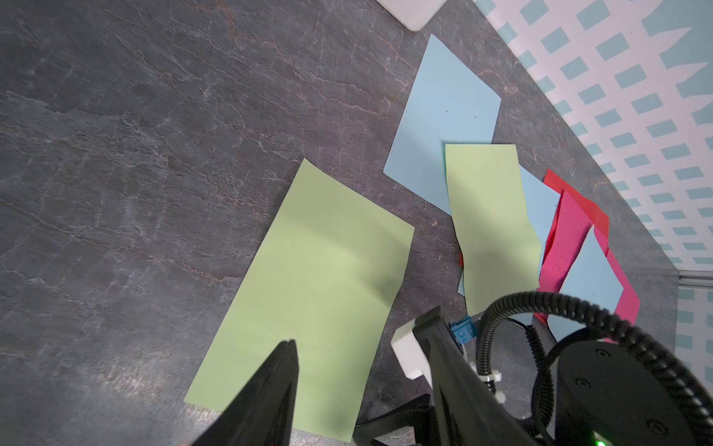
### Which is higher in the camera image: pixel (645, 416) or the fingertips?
The fingertips.

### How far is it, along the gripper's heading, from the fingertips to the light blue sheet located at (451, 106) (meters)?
About 0.306 m.

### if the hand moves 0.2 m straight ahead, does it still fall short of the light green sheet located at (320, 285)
No.

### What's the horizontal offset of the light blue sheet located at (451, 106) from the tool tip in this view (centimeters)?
12.6 cm right.

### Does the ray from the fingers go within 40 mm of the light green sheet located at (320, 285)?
No.

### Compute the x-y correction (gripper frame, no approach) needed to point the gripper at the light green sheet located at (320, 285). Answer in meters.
0.037 m left, 0.072 m down.

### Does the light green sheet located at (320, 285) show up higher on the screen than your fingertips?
Yes.

